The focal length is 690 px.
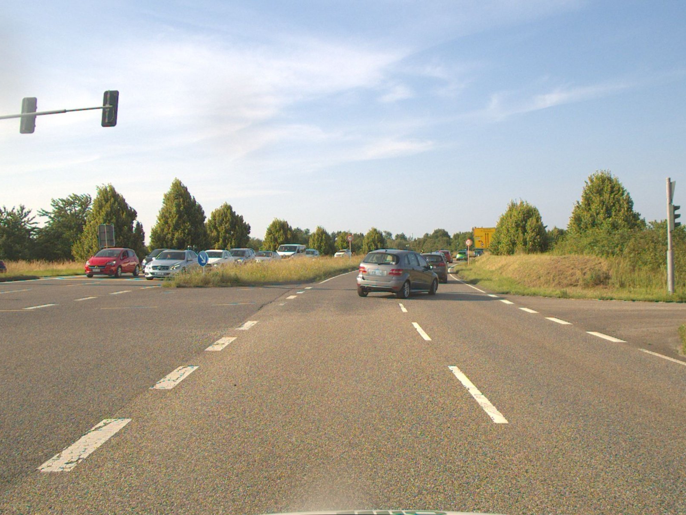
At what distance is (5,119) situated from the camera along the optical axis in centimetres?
2834

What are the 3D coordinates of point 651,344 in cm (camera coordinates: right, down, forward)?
(548, 147, 1221)

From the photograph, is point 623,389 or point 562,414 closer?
point 562,414

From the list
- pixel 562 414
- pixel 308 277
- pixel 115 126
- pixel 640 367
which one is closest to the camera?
pixel 562 414

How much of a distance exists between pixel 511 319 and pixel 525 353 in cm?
576

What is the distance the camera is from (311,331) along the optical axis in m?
13.3

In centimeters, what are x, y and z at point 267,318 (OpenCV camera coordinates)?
(-172, 131, 1576)

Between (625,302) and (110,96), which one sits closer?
(625,302)

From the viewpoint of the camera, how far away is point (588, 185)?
45648 millimetres

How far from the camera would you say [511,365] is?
9.69 m

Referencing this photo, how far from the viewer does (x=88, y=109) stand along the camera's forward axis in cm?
2792

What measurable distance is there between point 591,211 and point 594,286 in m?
16.8

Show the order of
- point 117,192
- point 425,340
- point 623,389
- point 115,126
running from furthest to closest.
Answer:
point 117,192 > point 115,126 > point 425,340 > point 623,389

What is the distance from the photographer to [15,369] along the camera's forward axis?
8.72 m

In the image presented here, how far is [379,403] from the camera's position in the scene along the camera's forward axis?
22.7 ft

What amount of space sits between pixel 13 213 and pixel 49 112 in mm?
55195

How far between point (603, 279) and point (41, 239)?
66.6m

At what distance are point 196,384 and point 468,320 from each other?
9.10 m

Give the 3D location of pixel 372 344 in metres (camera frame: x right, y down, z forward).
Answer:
(0.49, 1.38, 11.52)

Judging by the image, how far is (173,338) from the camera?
1212 cm

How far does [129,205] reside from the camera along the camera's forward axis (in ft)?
225

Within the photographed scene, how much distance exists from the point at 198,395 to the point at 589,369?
5.18 metres

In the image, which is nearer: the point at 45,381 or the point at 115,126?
the point at 45,381
